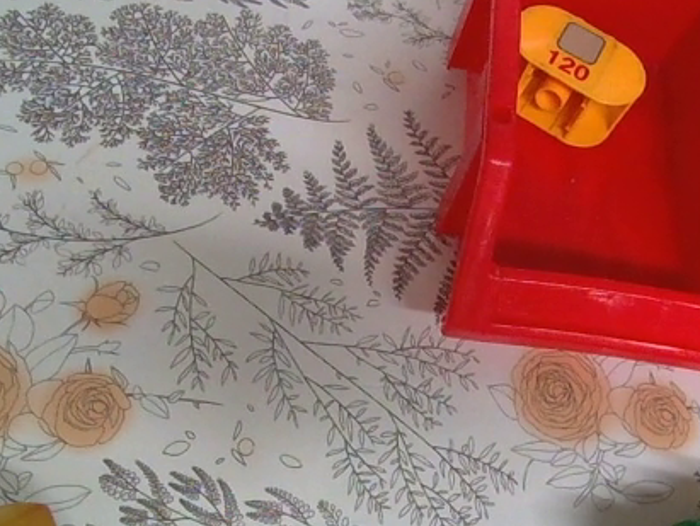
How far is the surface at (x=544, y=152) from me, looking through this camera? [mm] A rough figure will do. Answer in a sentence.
The range from the camera to the surface at (x=544, y=152) is 300mm.
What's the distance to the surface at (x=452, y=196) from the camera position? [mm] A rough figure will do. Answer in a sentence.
The camera's distance to the surface at (x=452, y=196) comes out to 254mm.
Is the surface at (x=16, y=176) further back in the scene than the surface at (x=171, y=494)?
yes
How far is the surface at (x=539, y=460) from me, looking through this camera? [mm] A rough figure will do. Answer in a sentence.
The surface at (x=539, y=460) lies at roughly 243mm from the camera.
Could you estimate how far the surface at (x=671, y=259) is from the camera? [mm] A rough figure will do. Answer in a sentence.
In this image, the depth of the surface at (x=671, y=259) is roughly 283mm.
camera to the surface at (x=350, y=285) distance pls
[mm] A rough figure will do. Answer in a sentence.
In this image, the depth of the surface at (x=350, y=285) is roughly 265mm.
